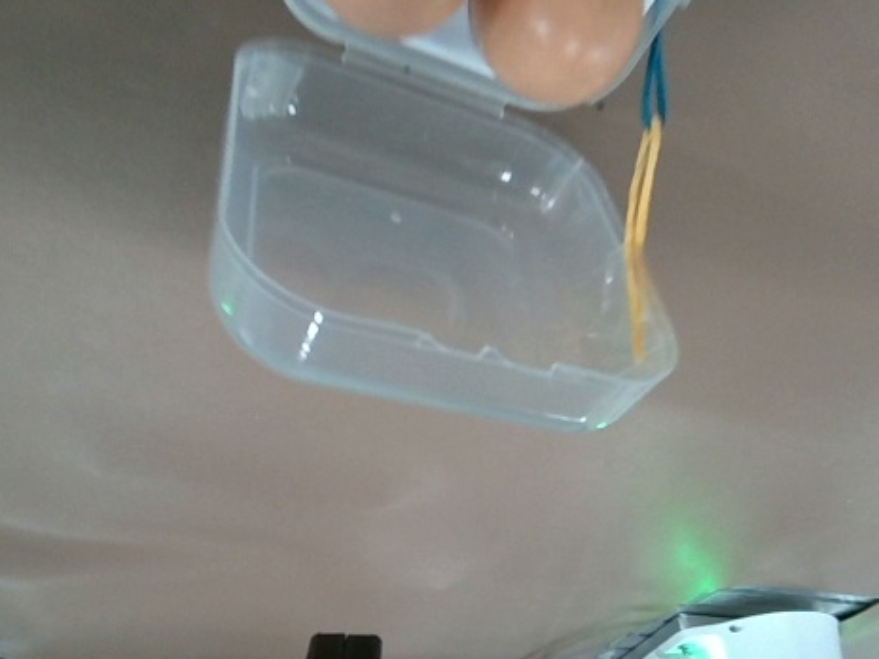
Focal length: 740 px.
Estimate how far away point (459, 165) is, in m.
0.257
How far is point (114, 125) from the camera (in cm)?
24.7
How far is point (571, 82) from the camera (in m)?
0.176
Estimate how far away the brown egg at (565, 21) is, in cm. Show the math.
True size ≈ 4.0 cm
Edge pixels: (472, 21), (643, 21)
Size in the image = 643 - 472 = 171 px
Distance from the camera = focal length * true size / size in the image = 740 * 4.0 / 171 = 17.3 cm
